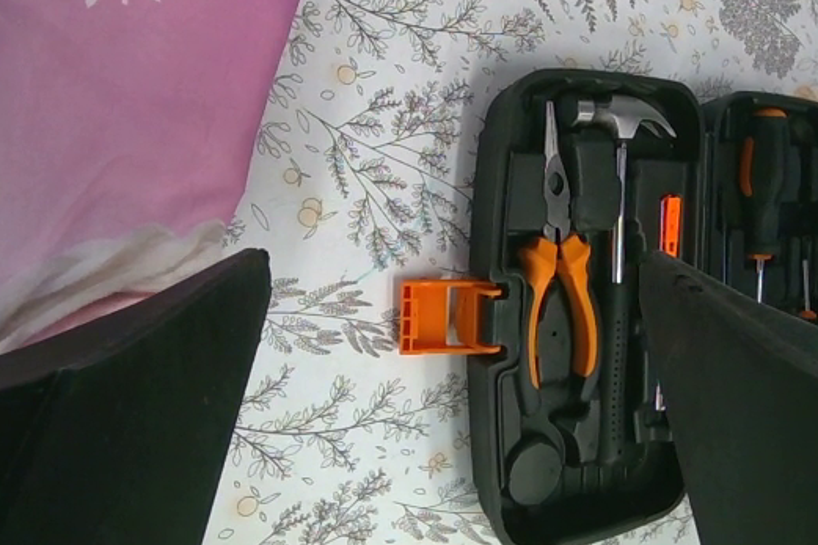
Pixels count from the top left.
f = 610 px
### Which word wrongly describes where the stowed screwdriver near (765, 146) is relative to the hammer near (617, 115), right or left?
(a) left (b) right
(a) left

### Sorting the stowed screwdriver near (765, 146) and the hammer near (617, 115) by pixel x in ascending order, which comes first, the hammer near (617, 115) or the stowed screwdriver near (765, 146)?
(a) the stowed screwdriver (b) the hammer
(b) the hammer

### Would the horizontal pixel coordinate of the centre be smaller than that of the tool case near (576, 465)?
(a) no (b) yes
(b) yes

